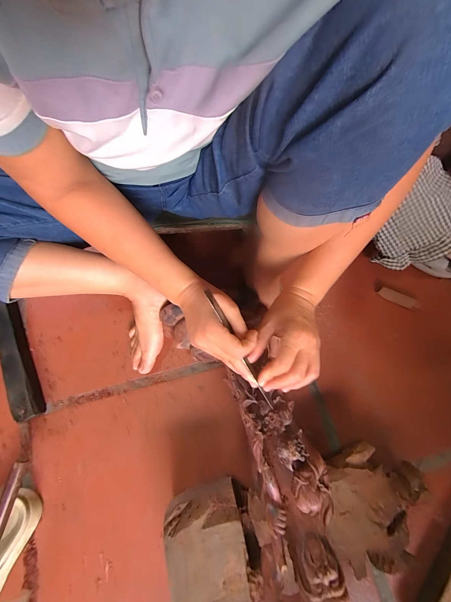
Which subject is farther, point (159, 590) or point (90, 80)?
point (159, 590)

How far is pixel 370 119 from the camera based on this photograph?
152mm

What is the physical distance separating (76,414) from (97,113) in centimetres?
46.5

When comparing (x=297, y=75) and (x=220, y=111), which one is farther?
(x=220, y=111)

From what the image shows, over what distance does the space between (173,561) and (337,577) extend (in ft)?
0.63

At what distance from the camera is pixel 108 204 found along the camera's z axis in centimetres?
30.8

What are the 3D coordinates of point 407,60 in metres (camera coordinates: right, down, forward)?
(0.092, -0.122, 0.132)

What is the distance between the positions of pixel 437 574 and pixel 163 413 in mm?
482

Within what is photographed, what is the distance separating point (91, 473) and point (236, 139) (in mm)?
531

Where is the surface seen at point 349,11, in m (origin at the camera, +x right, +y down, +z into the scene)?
(0.063, -0.147, 0.132)

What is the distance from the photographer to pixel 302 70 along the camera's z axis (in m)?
0.16

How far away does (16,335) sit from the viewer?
1.569 ft

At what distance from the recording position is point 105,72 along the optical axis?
0.578 feet

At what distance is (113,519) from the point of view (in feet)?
1.36

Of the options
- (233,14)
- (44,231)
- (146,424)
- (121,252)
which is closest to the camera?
(233,14)

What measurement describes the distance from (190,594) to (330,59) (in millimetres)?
528

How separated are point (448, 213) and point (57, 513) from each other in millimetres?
820

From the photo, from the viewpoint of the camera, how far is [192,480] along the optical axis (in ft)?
1.42

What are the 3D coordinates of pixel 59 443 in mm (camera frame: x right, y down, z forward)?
(-288, 247, 450)

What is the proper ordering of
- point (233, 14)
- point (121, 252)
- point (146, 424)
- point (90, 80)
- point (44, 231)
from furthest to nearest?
point (146, 424) > point (44, 231) > point (121, 252) > point (90, 80) > point (233, 14)

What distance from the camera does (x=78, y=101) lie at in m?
0.19

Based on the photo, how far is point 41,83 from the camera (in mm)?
170
